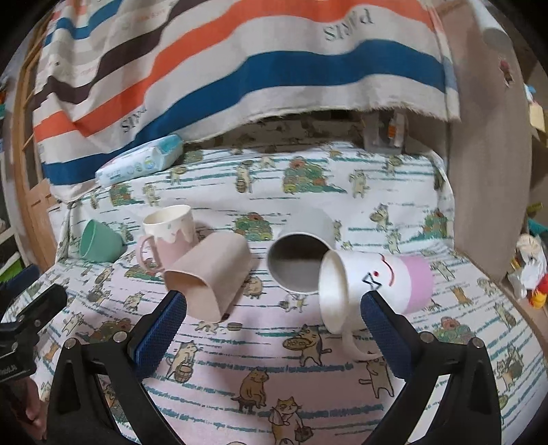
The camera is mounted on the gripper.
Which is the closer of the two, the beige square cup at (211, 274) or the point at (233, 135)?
The beige square cup at (211, 274)

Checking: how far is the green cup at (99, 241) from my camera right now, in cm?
Roughly 33.3 cm

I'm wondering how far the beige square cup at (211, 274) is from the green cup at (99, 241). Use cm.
Roughly 33.7 cm

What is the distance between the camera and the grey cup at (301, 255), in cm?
Roughly 29.8 cm

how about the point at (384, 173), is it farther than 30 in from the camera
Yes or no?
No

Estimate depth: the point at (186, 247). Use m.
Roughly 0.292 m

